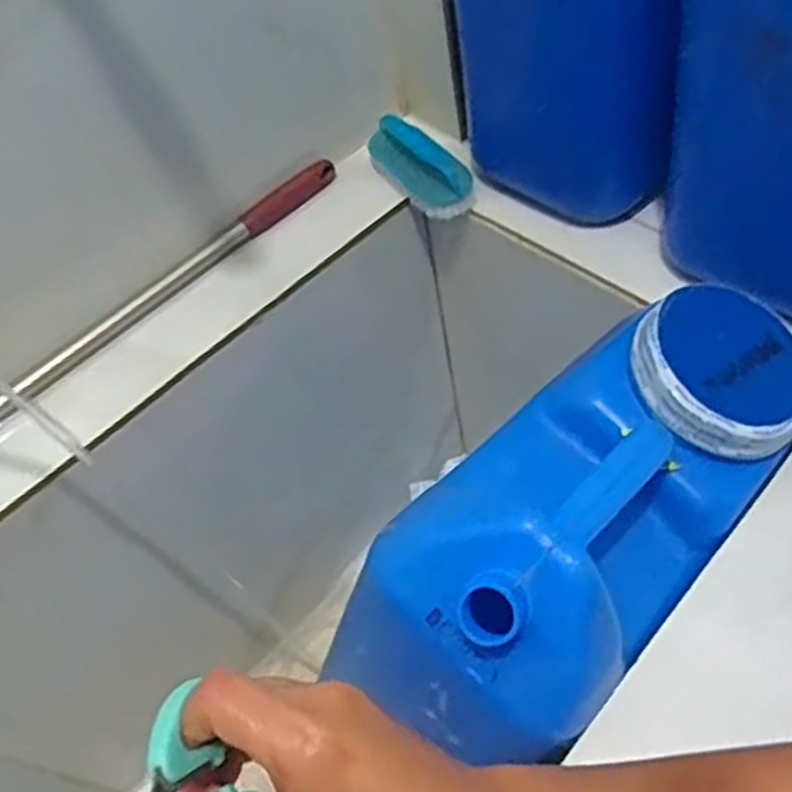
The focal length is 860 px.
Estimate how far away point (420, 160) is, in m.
0.747
